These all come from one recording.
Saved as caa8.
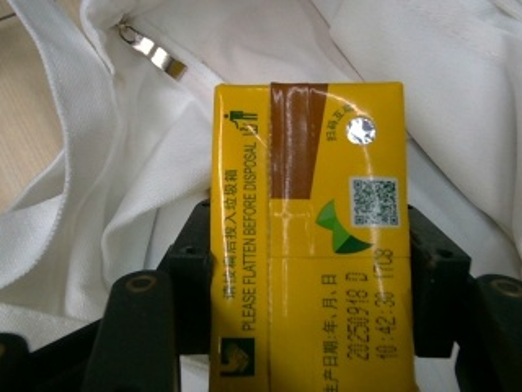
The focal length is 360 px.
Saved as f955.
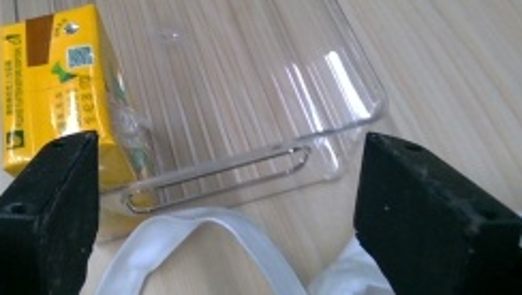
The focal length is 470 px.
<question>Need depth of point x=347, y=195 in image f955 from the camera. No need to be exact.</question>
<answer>Roughly 27 centimeters.</answer>
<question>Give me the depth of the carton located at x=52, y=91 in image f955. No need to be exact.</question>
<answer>Roughly 16 centimeters.</answer>
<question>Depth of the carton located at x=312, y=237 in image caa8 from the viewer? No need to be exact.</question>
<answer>Roughly 7 centimeters.</answer>
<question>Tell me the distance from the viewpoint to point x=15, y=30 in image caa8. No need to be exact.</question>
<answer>Roughly 19 centimeters.</answer>
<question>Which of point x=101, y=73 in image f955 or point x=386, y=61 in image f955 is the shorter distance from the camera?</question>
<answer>Point x=101, y=73 in image f955.</answer>
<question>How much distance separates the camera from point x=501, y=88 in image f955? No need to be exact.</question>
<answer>Roughly 30 centimeters.</answer>
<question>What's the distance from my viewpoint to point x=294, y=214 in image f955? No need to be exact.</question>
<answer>Roughly 26 centimeters.</answer>
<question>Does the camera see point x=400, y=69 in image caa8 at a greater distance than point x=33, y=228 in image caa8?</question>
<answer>Yes.</answer>
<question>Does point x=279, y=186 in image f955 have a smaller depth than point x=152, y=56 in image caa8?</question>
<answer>No.</answer>
